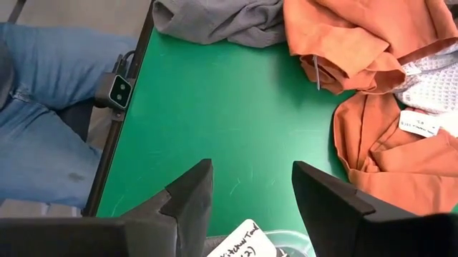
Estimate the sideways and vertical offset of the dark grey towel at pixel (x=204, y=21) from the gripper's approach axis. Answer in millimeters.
61 to the left, 90 up
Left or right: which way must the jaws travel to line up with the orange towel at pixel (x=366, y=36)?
right
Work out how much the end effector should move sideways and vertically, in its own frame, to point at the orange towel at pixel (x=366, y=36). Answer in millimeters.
164 to the right, 66 up
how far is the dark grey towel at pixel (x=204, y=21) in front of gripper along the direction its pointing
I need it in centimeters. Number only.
32.4
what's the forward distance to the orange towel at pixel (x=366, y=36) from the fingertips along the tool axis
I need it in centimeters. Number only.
23.4
